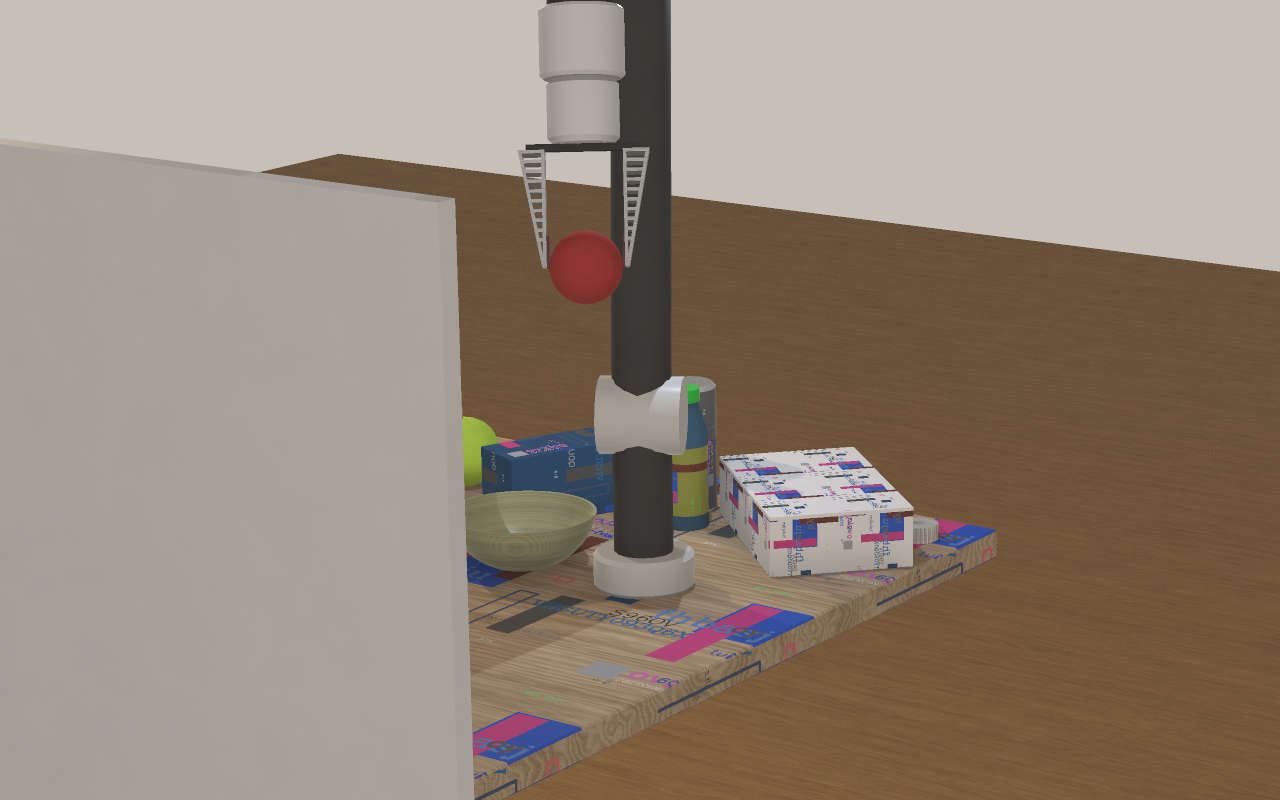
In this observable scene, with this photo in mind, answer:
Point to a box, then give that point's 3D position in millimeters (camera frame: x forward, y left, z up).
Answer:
(815, 512), at (3082, -166, -107)

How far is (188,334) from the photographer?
2633 mm

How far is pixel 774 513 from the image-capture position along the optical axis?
308.1 cm

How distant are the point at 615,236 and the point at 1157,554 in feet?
9.32

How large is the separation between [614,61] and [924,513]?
3339 millimetres

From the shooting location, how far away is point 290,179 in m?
2.54

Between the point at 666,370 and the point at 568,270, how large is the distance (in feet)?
1.28

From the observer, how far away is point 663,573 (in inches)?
118.98

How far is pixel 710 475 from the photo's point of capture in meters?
3.28

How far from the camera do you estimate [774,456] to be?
3.27m

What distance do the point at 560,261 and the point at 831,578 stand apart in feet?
1.90

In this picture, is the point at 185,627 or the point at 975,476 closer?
the point at 185,627

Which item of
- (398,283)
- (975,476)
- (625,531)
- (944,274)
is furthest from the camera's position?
(944,274)

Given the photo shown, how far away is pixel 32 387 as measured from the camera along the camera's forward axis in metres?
2.76

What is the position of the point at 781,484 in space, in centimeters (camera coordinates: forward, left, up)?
(317.5, -13.8, -8.3)

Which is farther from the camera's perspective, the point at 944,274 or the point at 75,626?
the point at 944,274

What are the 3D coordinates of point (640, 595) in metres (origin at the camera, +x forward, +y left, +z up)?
(3.024, 0.000, -0.182)

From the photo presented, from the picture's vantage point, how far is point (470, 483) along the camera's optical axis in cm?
338.5
